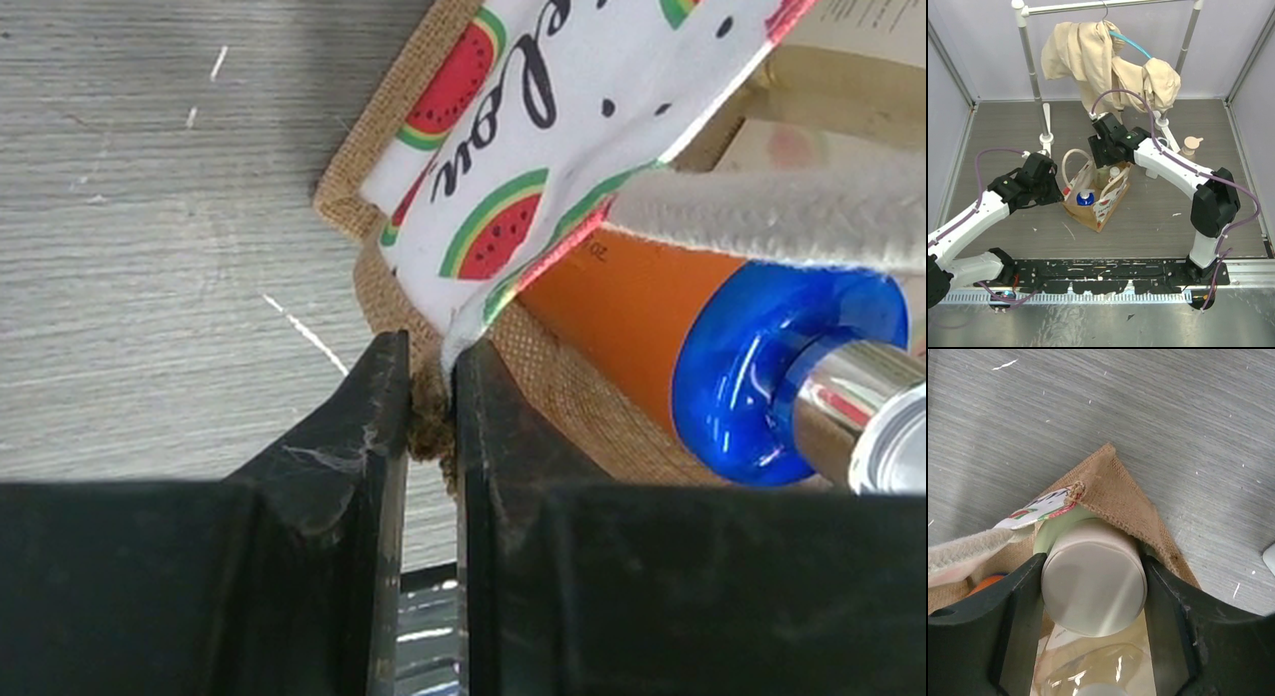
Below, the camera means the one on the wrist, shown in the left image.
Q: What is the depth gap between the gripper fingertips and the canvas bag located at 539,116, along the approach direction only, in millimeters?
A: Around 38mm.
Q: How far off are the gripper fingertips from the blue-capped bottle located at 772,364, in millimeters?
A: Around 66mm.
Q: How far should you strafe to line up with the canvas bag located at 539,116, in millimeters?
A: Right 22mm.
